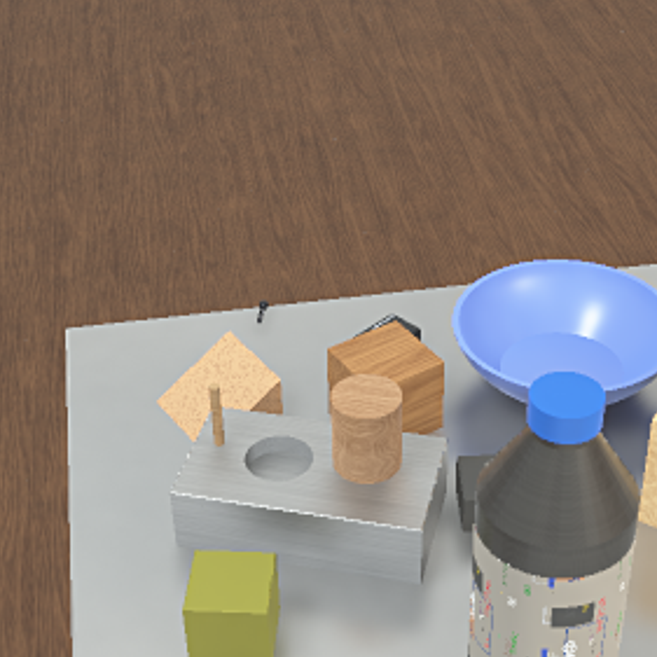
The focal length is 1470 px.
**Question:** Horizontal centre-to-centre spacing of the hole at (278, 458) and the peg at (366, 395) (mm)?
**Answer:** 45

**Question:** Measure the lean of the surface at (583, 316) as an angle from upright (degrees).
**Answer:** 46

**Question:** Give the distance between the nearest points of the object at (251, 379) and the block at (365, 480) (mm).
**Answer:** 7

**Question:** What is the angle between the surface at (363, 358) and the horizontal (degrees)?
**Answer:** 0

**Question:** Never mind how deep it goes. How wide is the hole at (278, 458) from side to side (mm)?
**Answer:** 36

